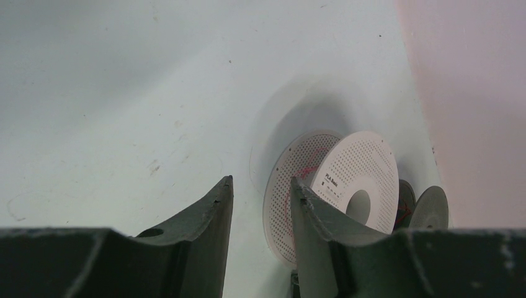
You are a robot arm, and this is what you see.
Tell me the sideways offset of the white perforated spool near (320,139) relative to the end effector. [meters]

Right 0.077 meters.

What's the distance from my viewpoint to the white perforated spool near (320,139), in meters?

Approx. 0.364 meters.

